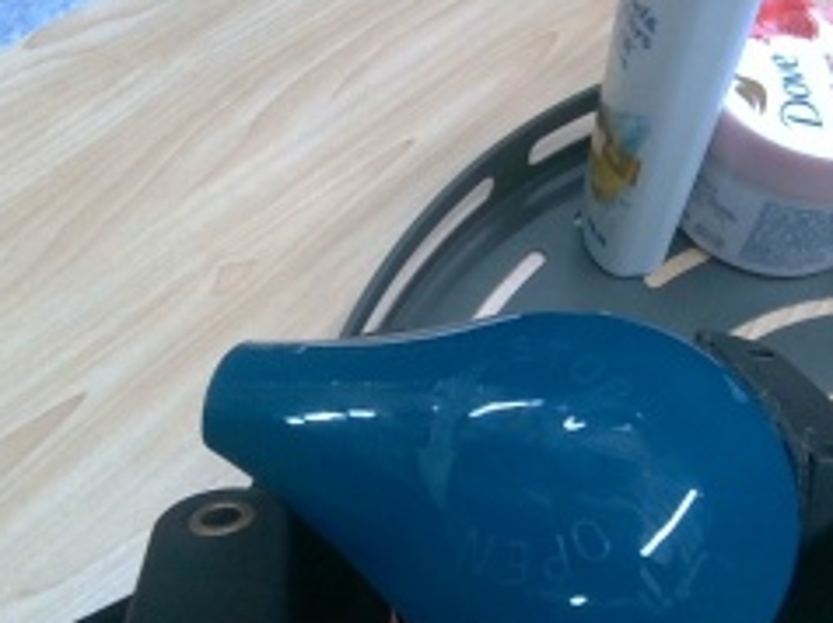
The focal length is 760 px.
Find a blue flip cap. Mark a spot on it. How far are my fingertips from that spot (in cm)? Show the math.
Where the fingertips would meet: pixel (544, 418), depth ≈ 11.4 cm
Blue flip cap: pixel (523, 509), depth ≈ 7.0 cm
Forward = object depth − fingertip depth = 7.0 − 11.4 = -4.4 cm
Right of the fingertips ≈ -0.6 cm
Down from the fingertips ≈ 0.5 cm
Distance = √(forward² + right² + down²) = √((-4.4)² + (-0.6)² + 0.5²) = 4.5 cm
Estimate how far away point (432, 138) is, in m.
0.349
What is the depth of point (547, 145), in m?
0.329
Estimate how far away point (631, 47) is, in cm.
22.3
